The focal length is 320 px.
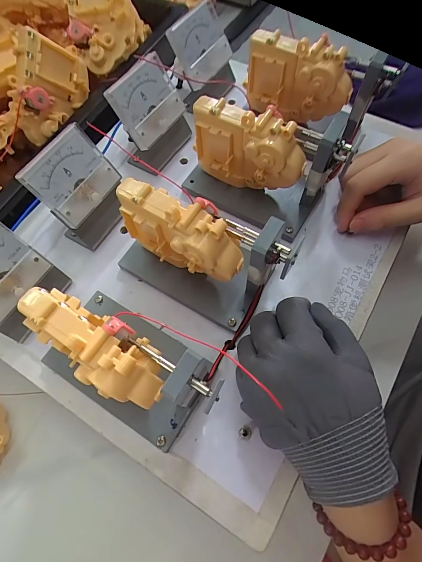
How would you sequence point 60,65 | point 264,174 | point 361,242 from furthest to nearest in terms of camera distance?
point 60,65 → point 361,242 → point 264,174

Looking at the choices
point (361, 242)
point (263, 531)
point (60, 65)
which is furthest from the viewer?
point (60, 65)

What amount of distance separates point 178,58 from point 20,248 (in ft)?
0.779

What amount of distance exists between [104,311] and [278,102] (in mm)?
259

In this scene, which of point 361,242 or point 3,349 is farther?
point 361,242

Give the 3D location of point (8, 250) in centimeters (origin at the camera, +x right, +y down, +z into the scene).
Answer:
(-15.0, -2.3, 23.8)

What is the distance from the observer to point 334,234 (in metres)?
0.295

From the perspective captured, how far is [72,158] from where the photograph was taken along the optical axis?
0.261 meters

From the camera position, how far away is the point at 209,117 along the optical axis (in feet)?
0.830

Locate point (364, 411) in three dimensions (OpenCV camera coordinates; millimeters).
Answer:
(92, 78, 192)

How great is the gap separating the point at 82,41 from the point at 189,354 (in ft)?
1.193

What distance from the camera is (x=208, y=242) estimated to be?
0.207 meters

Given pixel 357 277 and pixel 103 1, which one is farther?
pixel 103 1

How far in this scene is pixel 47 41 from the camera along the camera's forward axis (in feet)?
1.008

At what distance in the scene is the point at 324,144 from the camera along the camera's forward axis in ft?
0.765

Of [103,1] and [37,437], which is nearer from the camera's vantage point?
[37,437]

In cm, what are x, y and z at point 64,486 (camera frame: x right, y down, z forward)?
(-12.8, 18.0, 28.0)

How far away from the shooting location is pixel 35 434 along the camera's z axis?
302 mm

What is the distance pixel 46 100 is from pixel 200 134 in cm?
16.7

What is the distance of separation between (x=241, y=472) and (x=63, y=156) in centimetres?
27.2

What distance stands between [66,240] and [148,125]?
5.17 inches

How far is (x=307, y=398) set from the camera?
0.189 m

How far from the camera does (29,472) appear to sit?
288 millimetres
